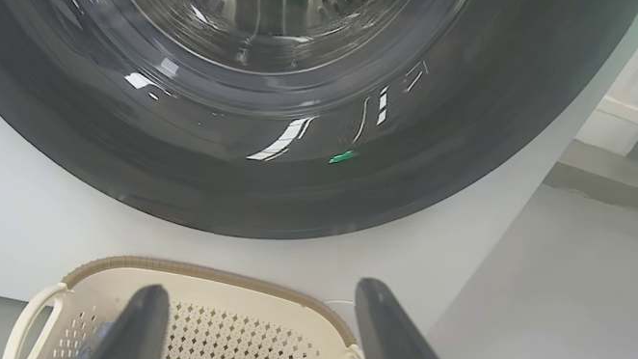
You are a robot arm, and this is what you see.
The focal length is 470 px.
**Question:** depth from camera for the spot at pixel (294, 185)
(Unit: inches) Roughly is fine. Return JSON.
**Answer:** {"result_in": 15}

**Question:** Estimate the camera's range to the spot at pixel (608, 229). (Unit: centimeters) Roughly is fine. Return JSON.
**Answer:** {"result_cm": 129}

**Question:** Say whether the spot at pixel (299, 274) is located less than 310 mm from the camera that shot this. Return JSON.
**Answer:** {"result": false}

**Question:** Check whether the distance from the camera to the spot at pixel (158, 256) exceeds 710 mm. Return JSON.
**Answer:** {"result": false}

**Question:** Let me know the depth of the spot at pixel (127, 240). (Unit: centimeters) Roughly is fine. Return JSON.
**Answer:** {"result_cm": 46}

